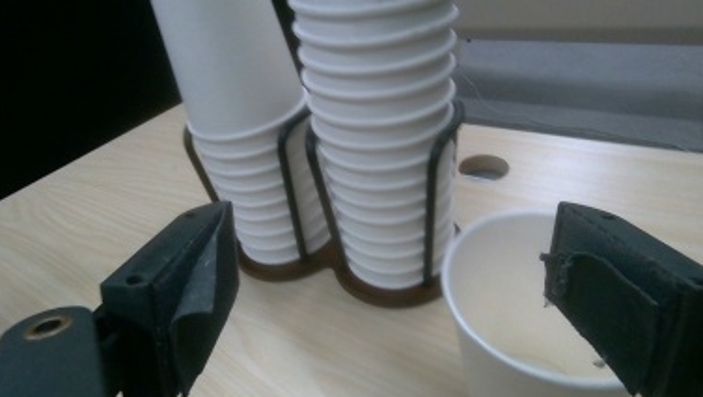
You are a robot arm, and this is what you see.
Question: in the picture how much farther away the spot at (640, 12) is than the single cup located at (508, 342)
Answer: 1014 mm, approximately.

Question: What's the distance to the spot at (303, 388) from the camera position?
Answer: It's 258 mm away.

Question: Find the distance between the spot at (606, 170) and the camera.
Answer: About 370 mm from the camera.

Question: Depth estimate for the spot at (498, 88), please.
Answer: 1875 mm, roughly.

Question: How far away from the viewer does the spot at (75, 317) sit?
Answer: Its depth is about 60 mm.

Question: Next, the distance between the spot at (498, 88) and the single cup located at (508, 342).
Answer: About 1831 mm apart.

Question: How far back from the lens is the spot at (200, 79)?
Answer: Its depth is about 246 mm.

